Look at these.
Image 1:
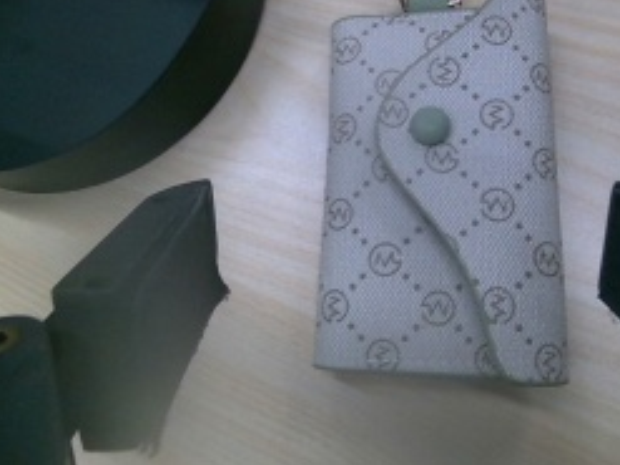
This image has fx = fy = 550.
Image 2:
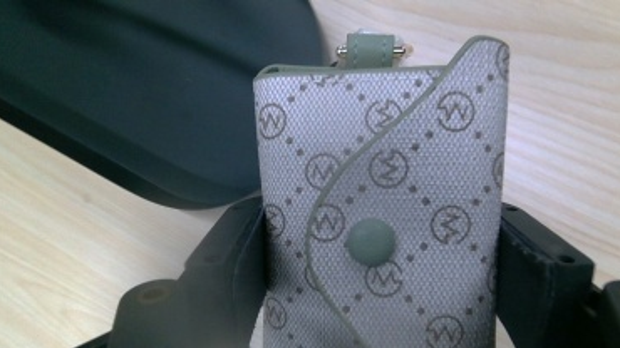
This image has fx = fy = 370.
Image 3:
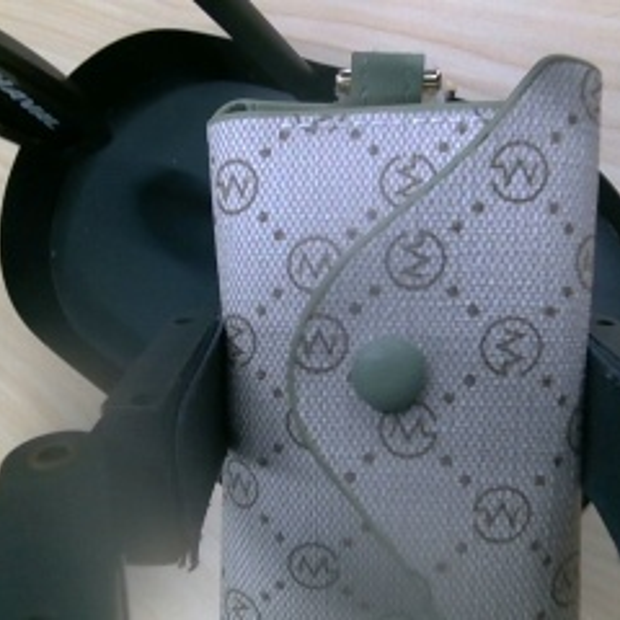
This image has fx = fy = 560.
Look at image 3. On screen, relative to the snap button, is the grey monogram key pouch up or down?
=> Up
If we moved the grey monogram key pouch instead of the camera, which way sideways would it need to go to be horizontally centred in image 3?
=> Left
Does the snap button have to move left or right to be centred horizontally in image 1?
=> Left
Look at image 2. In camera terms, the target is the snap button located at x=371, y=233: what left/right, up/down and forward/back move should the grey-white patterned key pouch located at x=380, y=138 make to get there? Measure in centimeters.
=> Left by 0.2 cm / down by 2.0 cm / forward by 0.1 cm
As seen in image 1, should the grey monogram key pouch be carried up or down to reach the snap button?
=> Up
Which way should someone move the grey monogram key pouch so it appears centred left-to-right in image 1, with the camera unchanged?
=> Left
